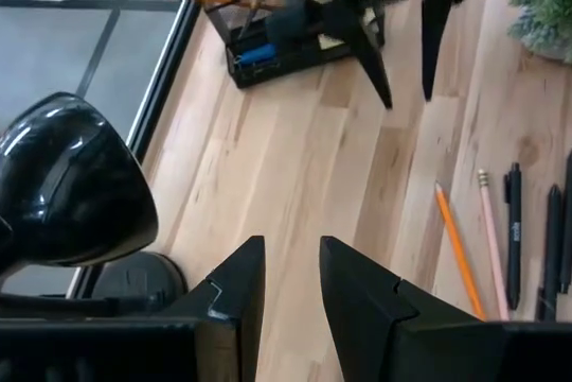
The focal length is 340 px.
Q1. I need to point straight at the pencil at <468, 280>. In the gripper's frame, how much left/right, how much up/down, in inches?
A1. 7.4 inches right and 5.4 inches down

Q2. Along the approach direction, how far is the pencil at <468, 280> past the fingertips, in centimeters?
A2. 18.9 centimeters

